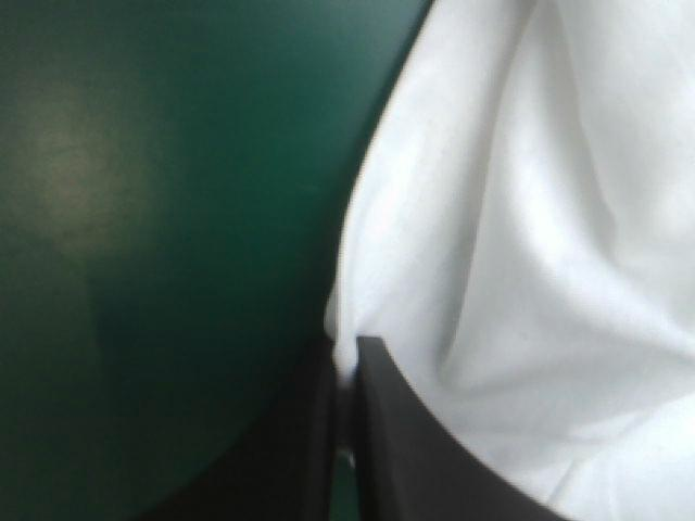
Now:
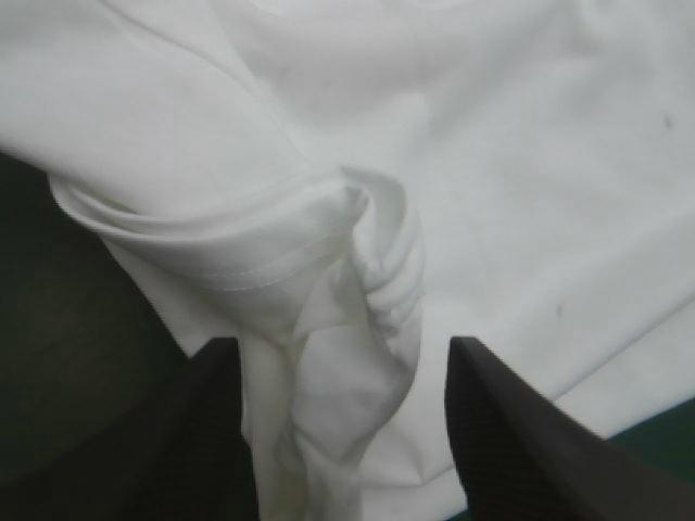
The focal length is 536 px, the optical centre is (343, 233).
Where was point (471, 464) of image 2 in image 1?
on the gripper
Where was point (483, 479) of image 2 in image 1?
on the gripper
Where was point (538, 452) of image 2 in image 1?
on the gripper
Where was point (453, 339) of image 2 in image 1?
on the gripper
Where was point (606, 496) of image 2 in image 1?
on the gripper
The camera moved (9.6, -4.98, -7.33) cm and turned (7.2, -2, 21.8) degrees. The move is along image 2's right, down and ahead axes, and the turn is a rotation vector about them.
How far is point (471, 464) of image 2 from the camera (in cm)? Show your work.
Match in image 1: it moves with the camera, so can't triangulate
Depth by eye ≈ 10.2 cm
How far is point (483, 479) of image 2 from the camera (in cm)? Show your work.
Match in image 1: it moves with the camera, so can't triangulate
Depth by eye ≈ 9.5 cm
